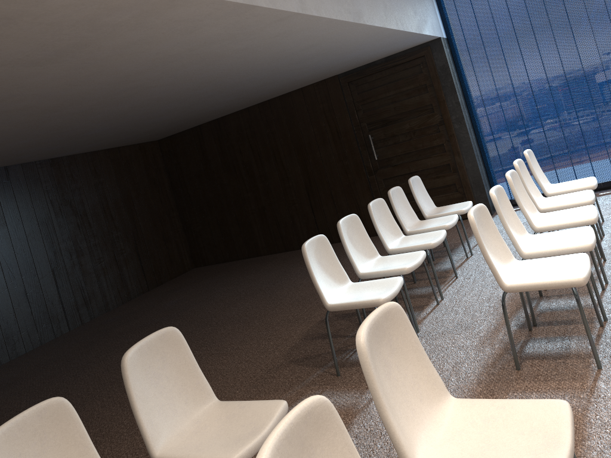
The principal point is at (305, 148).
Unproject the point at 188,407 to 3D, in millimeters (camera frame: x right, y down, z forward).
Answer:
(-543, 1205, 2435)

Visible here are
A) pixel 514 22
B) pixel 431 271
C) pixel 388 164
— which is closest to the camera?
pixel 431 271

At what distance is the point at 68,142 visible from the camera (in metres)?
6.67

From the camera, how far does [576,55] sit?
6.39 m

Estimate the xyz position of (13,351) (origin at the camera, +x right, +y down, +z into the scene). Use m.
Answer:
(-3.74, 2.60, 6.69)

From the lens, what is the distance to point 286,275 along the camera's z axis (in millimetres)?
6888

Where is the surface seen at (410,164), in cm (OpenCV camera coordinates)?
(148, 23, 739)

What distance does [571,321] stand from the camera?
131 inches

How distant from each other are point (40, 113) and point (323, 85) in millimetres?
4247

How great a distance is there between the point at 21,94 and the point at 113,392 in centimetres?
259

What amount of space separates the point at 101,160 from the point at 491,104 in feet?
19.9

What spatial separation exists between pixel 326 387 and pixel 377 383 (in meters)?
1.91

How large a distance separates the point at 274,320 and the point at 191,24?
10.3 feet

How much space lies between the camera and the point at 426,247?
4410 millimetres

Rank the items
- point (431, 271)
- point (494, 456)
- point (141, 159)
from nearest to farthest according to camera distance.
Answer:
point (494, 456), point (431, 271), point (141, 159)

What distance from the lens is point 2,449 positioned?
1783 mm

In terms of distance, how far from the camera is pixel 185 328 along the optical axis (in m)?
5.76

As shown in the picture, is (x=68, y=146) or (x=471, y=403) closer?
(x=471, y=403)

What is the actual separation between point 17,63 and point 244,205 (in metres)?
6.09

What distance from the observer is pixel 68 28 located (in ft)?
8.80

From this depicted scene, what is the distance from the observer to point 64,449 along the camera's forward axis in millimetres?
1946

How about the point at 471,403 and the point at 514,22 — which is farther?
the point at 514,22

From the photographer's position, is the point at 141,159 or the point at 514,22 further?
the point at 141,159
